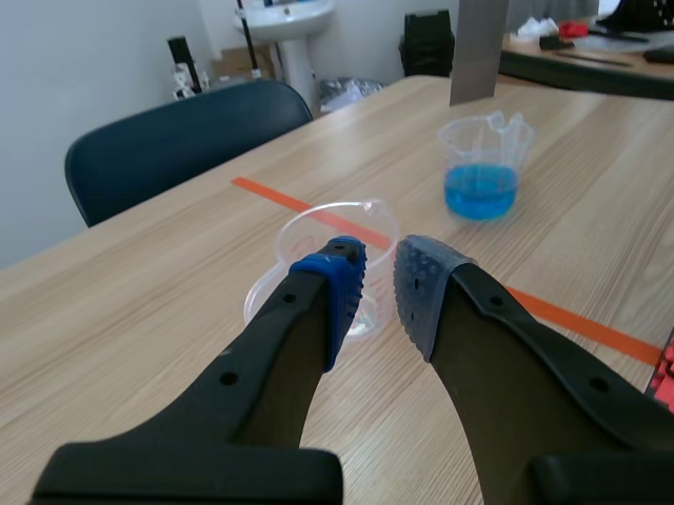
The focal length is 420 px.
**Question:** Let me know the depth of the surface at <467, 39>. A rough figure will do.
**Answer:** That's 32 cm.

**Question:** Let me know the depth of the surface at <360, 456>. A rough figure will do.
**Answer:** That's 26 cm.

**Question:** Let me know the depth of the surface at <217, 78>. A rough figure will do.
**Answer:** That's 243 cm.

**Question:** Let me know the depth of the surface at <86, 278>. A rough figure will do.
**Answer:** That's 46 cm.

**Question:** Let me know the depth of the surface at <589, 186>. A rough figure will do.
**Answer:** That's 48 cm.

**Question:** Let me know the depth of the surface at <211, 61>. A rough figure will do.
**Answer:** That's 233 cm.

